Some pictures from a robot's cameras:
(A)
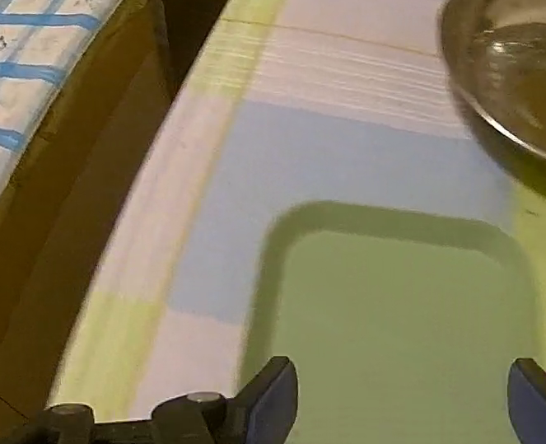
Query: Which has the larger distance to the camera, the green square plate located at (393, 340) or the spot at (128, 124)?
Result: The spot at (128, 124) sits farther back.
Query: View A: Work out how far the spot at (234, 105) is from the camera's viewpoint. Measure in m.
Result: The depth is 0.382 metres.
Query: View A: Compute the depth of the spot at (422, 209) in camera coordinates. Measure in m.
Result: 0.332 metres or so.
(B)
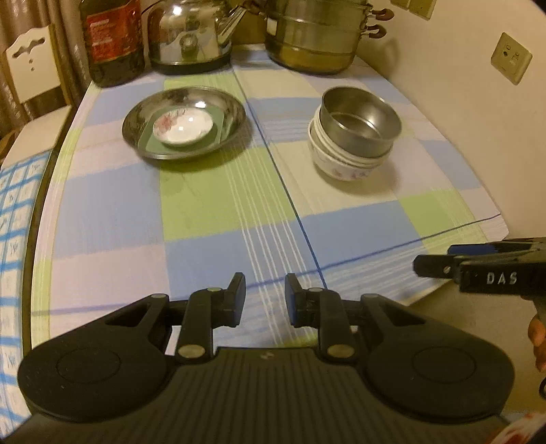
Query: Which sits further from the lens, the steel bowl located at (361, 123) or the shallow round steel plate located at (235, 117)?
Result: The shallow round steel plate is deeper.
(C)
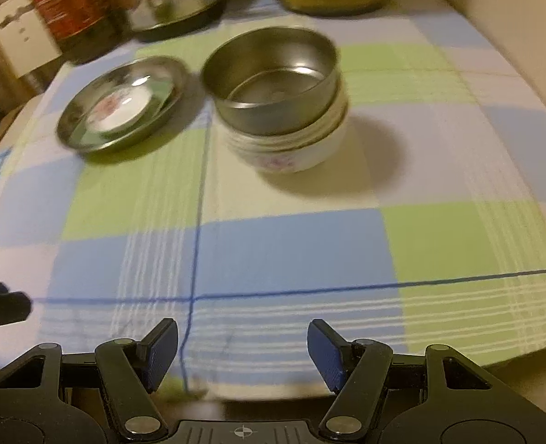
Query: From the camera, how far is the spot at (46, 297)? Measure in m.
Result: The spot at (46, 297) sits about 0.305 metres away.
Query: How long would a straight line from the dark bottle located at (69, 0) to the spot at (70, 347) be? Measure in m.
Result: Estimated: 0.632 metres.
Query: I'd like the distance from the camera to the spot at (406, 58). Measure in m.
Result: Somewhere near 0.426 metres.
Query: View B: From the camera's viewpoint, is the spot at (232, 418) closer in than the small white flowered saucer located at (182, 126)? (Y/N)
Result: Y.
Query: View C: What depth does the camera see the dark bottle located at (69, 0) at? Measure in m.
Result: Close to 0.480 metres.
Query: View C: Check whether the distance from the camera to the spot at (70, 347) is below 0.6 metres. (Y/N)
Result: Y.
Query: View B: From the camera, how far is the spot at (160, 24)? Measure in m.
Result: It's about 0.427 metres away.
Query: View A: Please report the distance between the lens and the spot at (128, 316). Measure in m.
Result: Around 0.305 metres.
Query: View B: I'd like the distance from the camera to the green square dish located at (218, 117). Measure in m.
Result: Roughly 0.427 metres from the viewpoint.
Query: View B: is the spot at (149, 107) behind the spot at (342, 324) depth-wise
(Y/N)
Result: Y.
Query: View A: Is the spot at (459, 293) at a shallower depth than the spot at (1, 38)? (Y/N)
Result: Y.
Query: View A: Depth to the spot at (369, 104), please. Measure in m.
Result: Around 0.378 metres.
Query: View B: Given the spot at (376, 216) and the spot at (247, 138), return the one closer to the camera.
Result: Should be the spot at (376, 216).
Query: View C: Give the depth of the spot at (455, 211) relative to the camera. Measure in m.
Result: The spot at (455, 211) sits about 0.286 metres away.
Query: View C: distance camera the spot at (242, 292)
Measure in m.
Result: About 0.279 metres.
